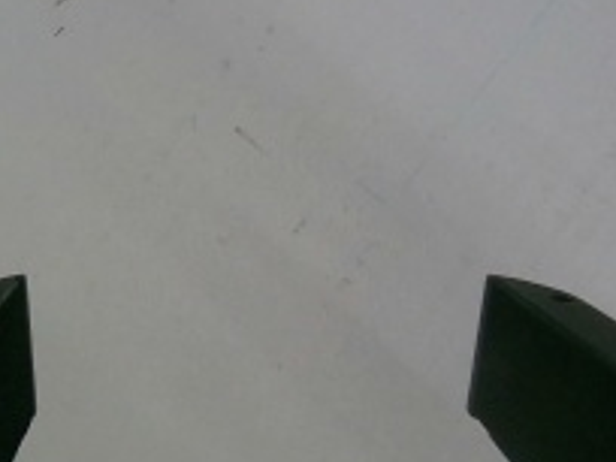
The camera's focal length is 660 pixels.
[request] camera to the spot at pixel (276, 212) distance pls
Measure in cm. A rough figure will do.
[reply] Roughly 25 cm from the viewpoint.
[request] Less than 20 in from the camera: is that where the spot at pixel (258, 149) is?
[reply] Yes.
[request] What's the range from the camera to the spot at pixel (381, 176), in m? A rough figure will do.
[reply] I'd estimate 0.26 m.
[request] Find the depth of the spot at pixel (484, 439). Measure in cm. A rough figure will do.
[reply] It's about 25 cm away.
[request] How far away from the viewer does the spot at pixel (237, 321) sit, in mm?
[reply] Roughly 246 mm.
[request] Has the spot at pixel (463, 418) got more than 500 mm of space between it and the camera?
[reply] No.
